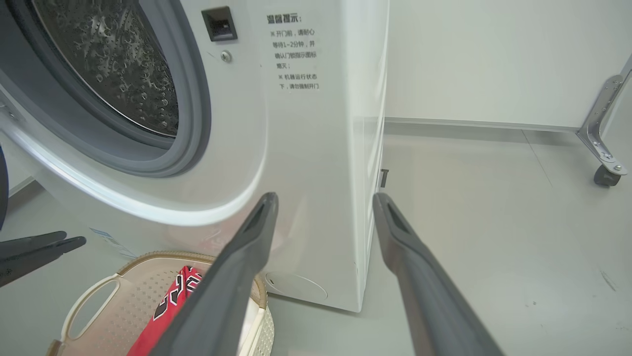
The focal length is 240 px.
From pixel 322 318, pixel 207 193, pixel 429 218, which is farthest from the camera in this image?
pixel 429 218

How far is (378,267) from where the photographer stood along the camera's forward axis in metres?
0.52

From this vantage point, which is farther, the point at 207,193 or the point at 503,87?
the point at 503,87

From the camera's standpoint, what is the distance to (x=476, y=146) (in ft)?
2.57

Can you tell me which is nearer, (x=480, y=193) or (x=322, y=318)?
(x=322, y=318)

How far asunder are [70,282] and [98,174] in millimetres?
449

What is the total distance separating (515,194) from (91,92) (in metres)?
0.93

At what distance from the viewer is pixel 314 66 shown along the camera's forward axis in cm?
16.0

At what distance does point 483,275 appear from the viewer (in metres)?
0.47

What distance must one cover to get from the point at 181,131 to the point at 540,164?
90.4 cm

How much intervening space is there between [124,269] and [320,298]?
0.34m

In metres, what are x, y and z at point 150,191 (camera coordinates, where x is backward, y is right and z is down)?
(-0.355, -0.246, -0.007)

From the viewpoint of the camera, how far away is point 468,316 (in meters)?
0.06

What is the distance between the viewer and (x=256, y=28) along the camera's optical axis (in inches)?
5.98

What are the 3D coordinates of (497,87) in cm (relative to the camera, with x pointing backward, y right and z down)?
(-65.6, 50.5, -30.1)

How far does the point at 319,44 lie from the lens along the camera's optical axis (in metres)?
0.15

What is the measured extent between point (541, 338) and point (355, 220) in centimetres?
40.8

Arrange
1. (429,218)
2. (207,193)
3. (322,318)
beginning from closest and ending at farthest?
(207,193) → (322,318) → (429,218)

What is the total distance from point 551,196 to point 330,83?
0.73 metres

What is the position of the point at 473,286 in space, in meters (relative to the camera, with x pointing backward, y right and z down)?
(-0.461, 0.305, 0.176)

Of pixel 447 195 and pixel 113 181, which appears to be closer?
pixel 113 181

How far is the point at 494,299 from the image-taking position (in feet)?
1.43

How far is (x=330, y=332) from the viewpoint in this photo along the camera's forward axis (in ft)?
1.43
